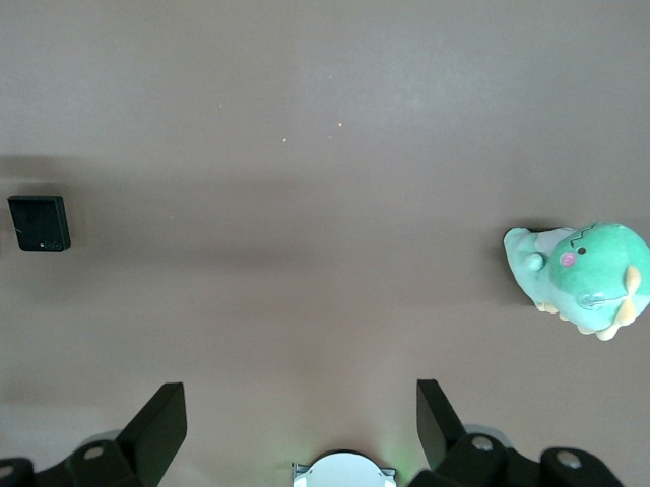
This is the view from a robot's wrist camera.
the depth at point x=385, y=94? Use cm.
53.3 cm
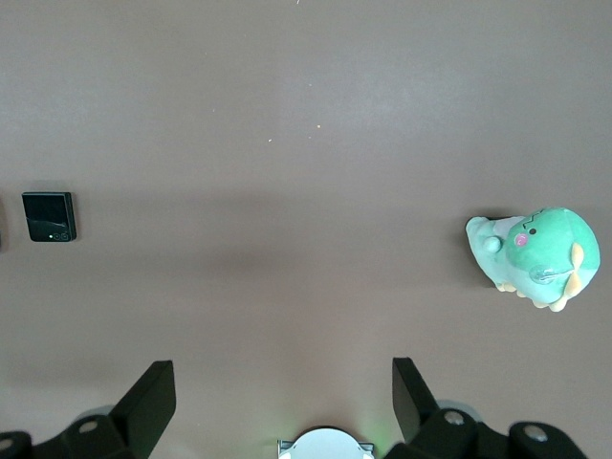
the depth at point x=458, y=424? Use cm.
10.0 cm
